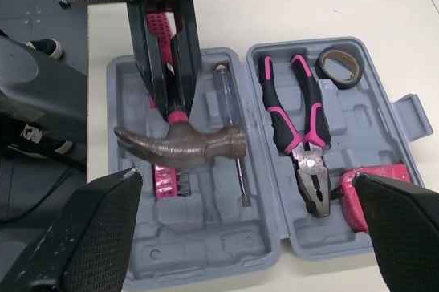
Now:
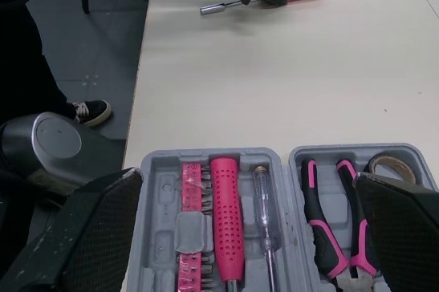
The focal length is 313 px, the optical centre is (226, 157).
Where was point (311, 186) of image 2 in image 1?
[268, 78]
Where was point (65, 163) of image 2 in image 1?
[24, 87]
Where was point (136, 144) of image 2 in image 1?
[98, 56]
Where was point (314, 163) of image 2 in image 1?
[269, 58]
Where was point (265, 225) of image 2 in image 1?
[228, 115]
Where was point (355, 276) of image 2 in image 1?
[308, 149]
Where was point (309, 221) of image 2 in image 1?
[267, 109]
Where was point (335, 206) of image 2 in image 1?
[290, 96]
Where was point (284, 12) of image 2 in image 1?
out of view
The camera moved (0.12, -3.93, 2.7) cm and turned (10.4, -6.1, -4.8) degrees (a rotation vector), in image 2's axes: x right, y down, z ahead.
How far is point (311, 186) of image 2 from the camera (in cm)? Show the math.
Match in image 1: (268, 78)
Lens distortion: small
With the camera's turn undone = (268, 78) rotated by (-10.4, 6.1, 4.8) degrees = (305, 140)
Disparity in y = 140 - 186 = -46 px
Pixels from centre = 140 - 157 = -17 px
Depth = (focal length × move down - pixels from centre × move ahead) / disparity = (313 × (-3.93) - (-17) × 2.7) / (-46) = (-1230.09 - (-45.9)) / (-46) = -1184.19 / (-46) = 25.7 cm
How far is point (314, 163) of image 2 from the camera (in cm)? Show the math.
Match in image 1: (269, 58)
Lens distortion: small
With the camera's turn undone = (269, 58) rotated by (-10.4, 6.1, 4.8) degrees = (307, 121)
Disparity in y = 121 - 163 = -42 px
Pixels from centre = 121 - 157 = -36 px
Depth = (focal length × move down - pixels from centre × move ahead) / disparity = (313 × (-3.93) - (-36) × 2.7) / (-42) = (-1230.09 - (-97.2)) / (-42) = -1132.89 / (-42) = 27.0 cm
